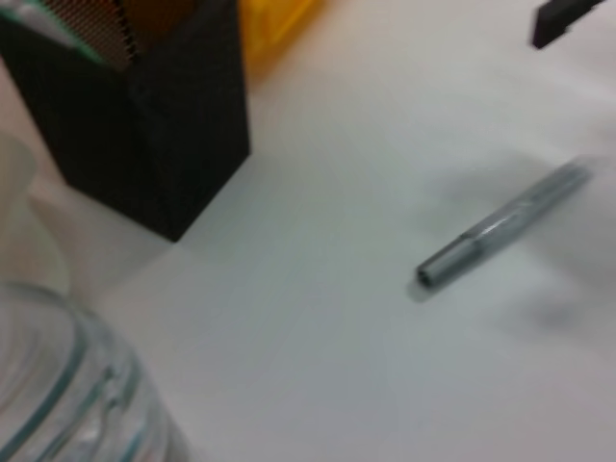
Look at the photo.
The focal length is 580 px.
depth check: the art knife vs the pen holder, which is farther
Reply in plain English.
It's the art knife.
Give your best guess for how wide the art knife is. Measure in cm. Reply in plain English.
It measures about 1.7 cm.
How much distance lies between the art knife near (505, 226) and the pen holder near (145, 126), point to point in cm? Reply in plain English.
My estimate is 17.4 cm.
